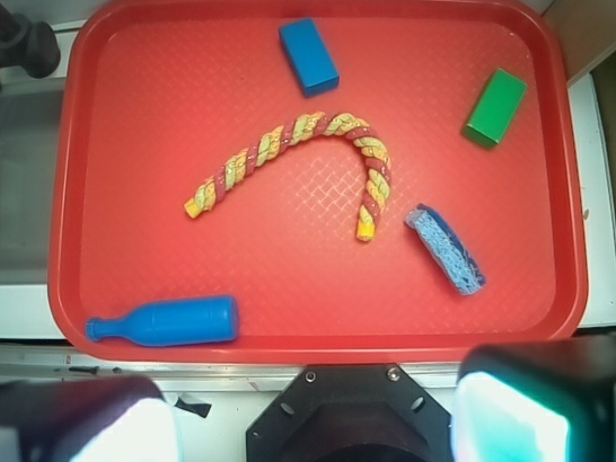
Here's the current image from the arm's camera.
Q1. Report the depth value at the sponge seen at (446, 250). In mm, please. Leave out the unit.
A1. 266

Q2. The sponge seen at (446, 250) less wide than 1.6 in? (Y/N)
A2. Y

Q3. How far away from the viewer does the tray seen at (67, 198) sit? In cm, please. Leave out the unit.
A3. 28.8

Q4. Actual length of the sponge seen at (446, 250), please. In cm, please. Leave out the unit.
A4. 7.4

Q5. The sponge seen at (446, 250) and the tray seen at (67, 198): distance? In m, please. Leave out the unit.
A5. 0.297

